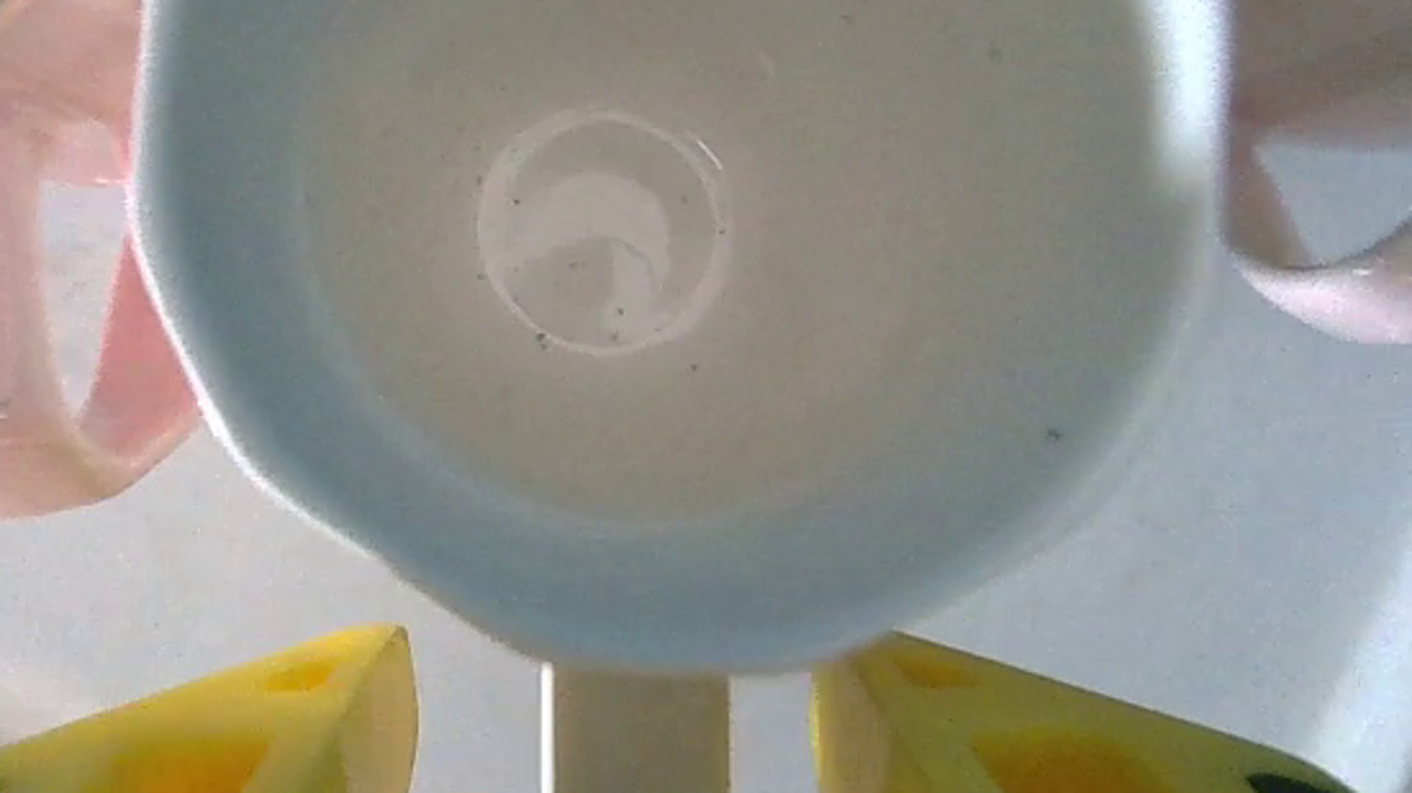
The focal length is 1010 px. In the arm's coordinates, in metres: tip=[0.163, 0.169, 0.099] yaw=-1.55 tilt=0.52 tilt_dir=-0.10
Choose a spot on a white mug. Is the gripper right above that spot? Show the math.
White mug: pixel (671, 191)
Where the gripper would land: (611, 676)
Gap right in the image: about 0.018 m
Gap up in the image: about 0.060 m
Image right, in the arm's axes = (cos(yaw), sin(yaw)) = (cos(-1.55), sin(-1.55)) = (0.021, -1.000)
Image up, in the arm's axes = (-sin(yaw), cos(yaw)) = (1.000, 0.021)
Move = gap right * image right + gap up * image up = 0.018 * (0.021, -1.000) + 0.060 * (1.000, 0.021) = (0.060, -0.017) m
Target = tip + move = (0.163, 0.169) + (0.060, -0.017) = (0.223, 0.152) m
Length of the move = sqrt(0.060^2 + (-0.017)^2) = 0.062 m
Lined up (within 0.02 m)? 0.062 >= 0.02, so no
